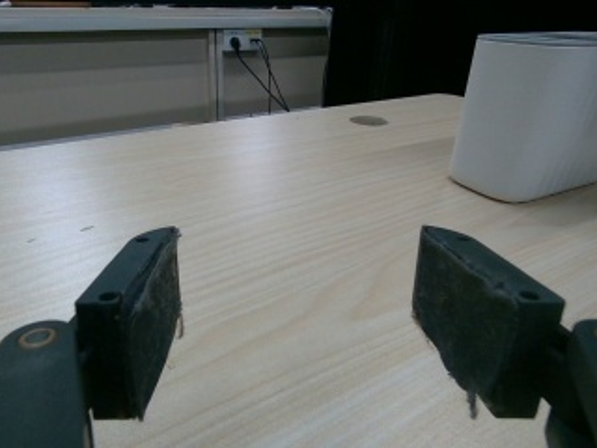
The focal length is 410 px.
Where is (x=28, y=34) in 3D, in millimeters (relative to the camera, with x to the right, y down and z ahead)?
(-828, -583, 1171)

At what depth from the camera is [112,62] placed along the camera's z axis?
134.7cm

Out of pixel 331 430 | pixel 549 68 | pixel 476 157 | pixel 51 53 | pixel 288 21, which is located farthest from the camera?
pixel 288 21

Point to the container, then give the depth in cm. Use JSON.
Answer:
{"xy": [555, 112], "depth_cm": 28.5}

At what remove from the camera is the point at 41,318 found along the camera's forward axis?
180 mm

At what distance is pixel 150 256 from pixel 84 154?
34.2 cm

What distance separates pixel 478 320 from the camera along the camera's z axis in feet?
0.258

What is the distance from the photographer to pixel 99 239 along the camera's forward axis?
0.792 ft

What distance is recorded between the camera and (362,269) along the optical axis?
233 millimetres

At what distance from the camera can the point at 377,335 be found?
7.42 inches

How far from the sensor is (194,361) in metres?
0.166

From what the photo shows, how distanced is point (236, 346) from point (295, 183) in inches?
7.25

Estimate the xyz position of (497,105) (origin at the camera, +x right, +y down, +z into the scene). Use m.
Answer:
(0.141, -0.085, 0.301)

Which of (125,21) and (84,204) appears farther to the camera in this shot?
(125,21)

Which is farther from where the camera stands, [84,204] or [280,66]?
[280,66]

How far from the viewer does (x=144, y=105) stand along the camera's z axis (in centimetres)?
147.7

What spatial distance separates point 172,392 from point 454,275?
11.7 cm

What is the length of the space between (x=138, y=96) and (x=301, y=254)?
56.28 inches
